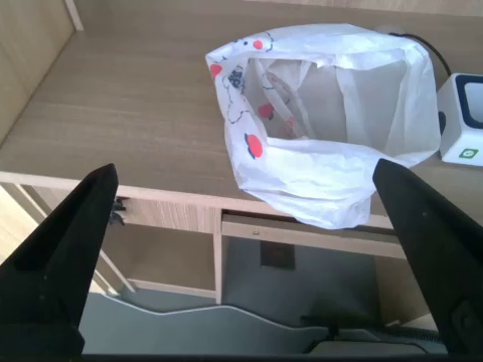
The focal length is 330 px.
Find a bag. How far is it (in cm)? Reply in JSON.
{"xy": [324, 131], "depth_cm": 47.7}
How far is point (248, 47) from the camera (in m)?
0.459
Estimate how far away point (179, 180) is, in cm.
43.1
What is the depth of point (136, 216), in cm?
52.1
